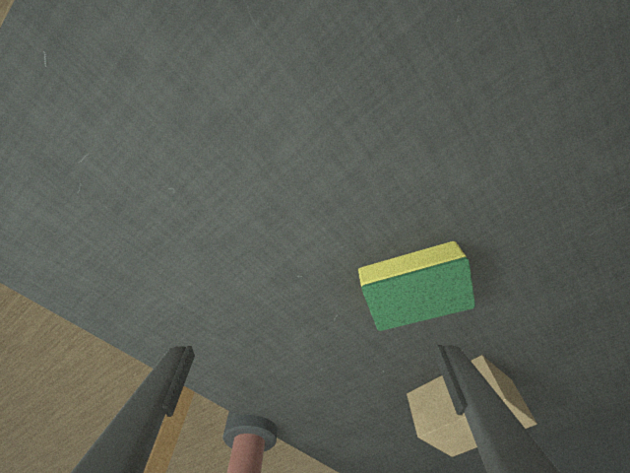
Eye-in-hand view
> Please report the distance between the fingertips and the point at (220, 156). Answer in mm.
Distance is 225 mm.
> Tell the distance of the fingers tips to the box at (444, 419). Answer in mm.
About 407 mm from the box at (444, 419).
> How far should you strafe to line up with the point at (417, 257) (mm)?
107 mm to the right to line up with the point at (417, 257).
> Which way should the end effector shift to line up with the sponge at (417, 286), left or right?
Right, that's it.
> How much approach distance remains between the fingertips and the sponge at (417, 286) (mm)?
168 mm more.
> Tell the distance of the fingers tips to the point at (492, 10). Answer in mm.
262 mm in a straight line.
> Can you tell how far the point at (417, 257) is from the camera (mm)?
The depth is 315 mm.
